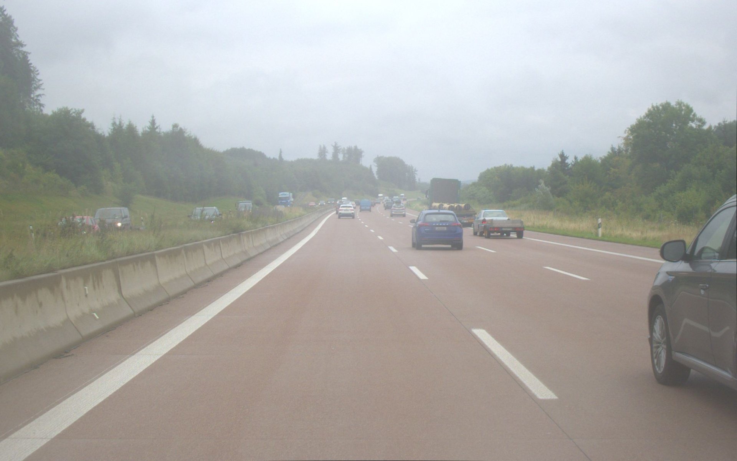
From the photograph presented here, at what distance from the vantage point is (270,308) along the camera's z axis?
20.2 metres

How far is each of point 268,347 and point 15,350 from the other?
133 inches

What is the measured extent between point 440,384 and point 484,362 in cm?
176

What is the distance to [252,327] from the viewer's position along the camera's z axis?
666 inches

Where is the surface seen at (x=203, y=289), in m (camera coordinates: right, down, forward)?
(-3.02, 1.17, 24.45)

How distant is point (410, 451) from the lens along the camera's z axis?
8372mm

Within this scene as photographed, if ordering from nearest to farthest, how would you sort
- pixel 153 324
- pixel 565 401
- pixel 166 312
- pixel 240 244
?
pixel 565 401 < pixel 153 324 < pixel 166 312 < pixel 240 244

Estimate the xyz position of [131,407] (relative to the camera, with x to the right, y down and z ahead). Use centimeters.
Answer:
(-181, 139, 1012)

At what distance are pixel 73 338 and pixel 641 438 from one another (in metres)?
7.24

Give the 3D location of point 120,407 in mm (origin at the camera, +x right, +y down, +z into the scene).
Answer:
(-1870, 1375, 10009)

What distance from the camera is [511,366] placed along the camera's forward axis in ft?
42.2

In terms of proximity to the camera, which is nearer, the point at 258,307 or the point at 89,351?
the point at 89,351

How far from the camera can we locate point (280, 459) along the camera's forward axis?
8.07 metres

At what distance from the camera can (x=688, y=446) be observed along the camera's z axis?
857 centimetres

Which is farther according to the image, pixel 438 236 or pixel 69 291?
pixel 438 236

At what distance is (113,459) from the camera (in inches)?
320

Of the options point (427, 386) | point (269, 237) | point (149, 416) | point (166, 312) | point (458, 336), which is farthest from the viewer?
point (269, 237)

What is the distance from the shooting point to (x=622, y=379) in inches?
470

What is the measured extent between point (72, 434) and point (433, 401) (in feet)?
9.81

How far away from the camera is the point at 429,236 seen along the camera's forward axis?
152ft

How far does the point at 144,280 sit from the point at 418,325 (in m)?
4.40

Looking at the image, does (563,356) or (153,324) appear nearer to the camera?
(563,356)

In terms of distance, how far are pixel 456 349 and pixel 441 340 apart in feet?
2.83
